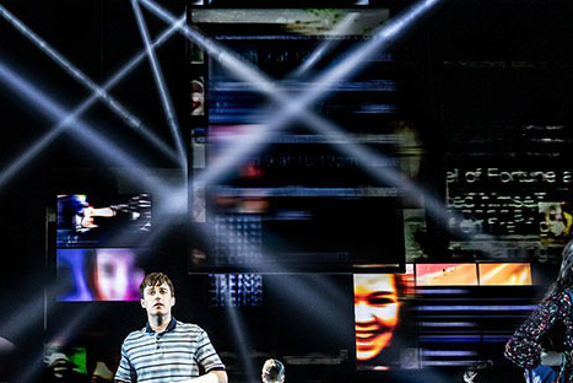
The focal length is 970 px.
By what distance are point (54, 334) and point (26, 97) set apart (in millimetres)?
1990

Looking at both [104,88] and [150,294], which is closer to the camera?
[150,294]

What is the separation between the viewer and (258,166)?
269 inches

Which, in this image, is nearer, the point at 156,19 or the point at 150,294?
the point at 150,294

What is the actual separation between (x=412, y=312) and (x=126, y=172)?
8.42 ft

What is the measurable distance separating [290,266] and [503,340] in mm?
1990

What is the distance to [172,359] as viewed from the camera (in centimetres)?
437

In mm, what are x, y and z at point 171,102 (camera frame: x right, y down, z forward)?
(-965, -740, 8133)

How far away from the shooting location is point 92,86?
807 cm

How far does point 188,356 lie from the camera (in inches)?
173

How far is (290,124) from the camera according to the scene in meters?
6.89

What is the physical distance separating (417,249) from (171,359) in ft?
12.2

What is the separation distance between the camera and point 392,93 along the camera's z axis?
275 inches

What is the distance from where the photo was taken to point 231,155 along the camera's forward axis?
6.85m

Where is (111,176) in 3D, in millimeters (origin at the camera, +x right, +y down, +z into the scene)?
(-1436, -126, 7903)

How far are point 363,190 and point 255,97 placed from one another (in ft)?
3.35

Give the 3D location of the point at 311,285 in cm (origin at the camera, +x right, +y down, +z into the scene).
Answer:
(20, 76, 788)

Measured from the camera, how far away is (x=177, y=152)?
8.05 meters

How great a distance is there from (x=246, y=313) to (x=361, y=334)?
935 mm

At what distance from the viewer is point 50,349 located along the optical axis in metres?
7.43
